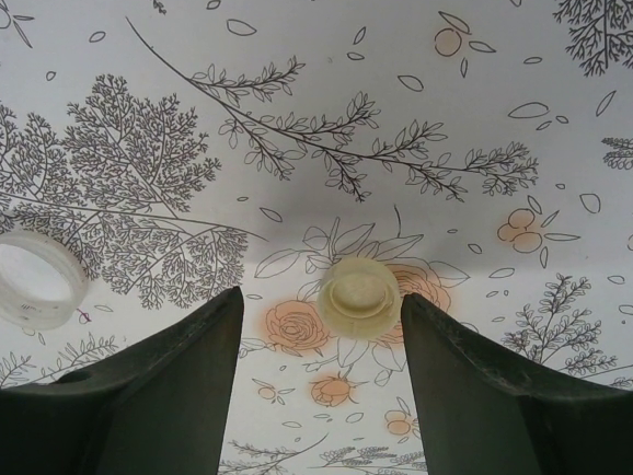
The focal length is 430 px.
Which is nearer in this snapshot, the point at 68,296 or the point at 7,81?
the point at 7,81

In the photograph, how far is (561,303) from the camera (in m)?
0.157

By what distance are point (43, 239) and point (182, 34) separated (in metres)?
0.095

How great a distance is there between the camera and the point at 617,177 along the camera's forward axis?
0.133 meters

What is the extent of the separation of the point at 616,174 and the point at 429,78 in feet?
0.220

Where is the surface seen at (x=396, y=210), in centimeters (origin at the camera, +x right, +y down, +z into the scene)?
(2.7, -0.9, 14.6)

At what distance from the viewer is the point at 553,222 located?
0.466 ft

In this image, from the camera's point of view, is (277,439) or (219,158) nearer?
(219,158)

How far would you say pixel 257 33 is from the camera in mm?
124

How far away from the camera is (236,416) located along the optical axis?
208mm

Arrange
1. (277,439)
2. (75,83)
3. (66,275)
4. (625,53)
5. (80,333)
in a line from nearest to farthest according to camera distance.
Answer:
(625,53)
(75,83)
(66,275)
(80,333)
(277,439)

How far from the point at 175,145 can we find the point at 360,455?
0.171 metres

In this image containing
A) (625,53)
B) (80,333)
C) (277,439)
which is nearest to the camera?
(625,53)

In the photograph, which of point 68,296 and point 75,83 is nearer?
point 75,83

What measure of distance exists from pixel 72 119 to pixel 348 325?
121 mm

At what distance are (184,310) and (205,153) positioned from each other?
0.227 ft

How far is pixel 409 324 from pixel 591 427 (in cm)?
8.6

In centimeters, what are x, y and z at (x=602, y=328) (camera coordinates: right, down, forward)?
(11.0, 3.5, 16.1)

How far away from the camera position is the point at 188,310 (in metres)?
0.178

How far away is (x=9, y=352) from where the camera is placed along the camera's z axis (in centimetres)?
20.3

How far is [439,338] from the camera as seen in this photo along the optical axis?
0.322 ft

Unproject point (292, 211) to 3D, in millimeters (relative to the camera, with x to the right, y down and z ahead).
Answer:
(-8, -9, 151)

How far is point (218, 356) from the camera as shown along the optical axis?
11.5 centimetres
